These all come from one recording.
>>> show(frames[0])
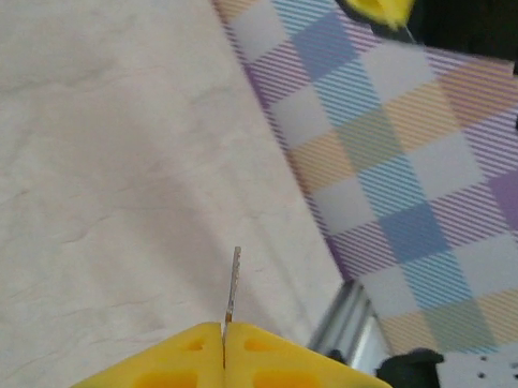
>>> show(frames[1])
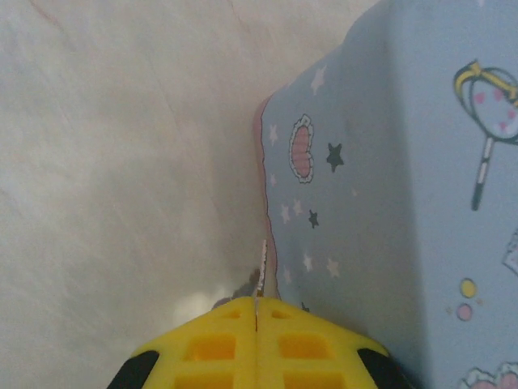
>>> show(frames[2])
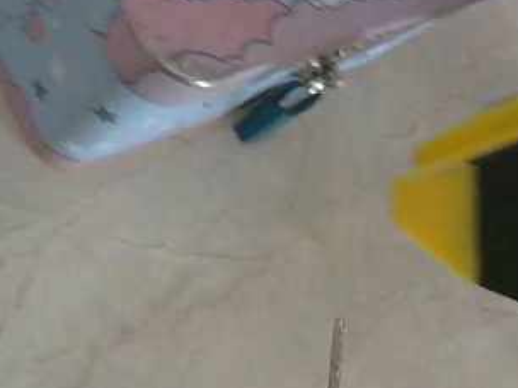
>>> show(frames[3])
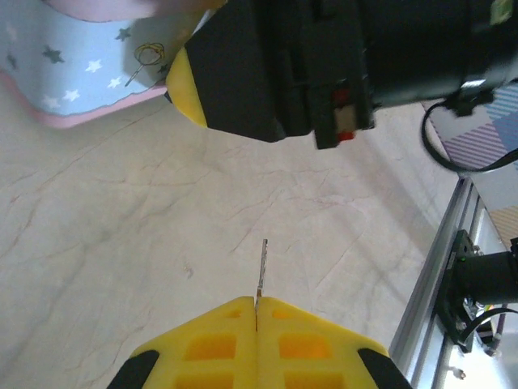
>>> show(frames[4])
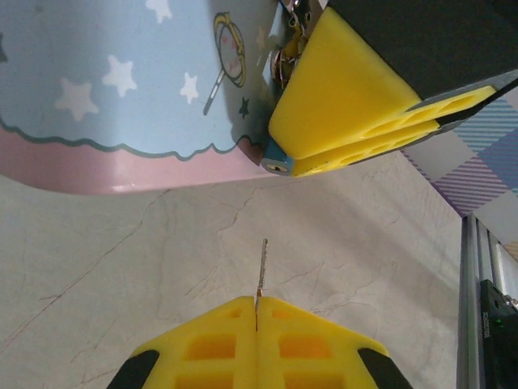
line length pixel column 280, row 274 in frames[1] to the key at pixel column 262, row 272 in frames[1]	10 mm
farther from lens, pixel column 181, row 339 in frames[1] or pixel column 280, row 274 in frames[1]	pixel column 280, row 274 in frames[1]
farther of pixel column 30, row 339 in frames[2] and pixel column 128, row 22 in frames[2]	pixel column 30, row 339 in frames[2]
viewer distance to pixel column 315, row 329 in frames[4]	71 mm
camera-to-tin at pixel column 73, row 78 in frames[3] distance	125 mm
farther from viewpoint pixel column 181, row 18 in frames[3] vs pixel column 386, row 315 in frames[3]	pixel column 386, row 315 in frames[3]
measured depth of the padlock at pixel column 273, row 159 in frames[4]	101 mm
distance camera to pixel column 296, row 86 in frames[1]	86 mm
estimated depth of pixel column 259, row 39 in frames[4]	94 mm
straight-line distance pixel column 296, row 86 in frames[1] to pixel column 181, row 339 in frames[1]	69 mm
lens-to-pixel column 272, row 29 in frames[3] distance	120 mm
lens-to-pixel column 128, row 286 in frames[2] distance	210 mm
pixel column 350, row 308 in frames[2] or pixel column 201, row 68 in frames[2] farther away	pixel column 350, row 308 in frames[2]
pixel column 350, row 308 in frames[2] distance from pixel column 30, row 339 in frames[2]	123 mm
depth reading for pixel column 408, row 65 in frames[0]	681 mm
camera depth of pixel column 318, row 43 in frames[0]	724 mm
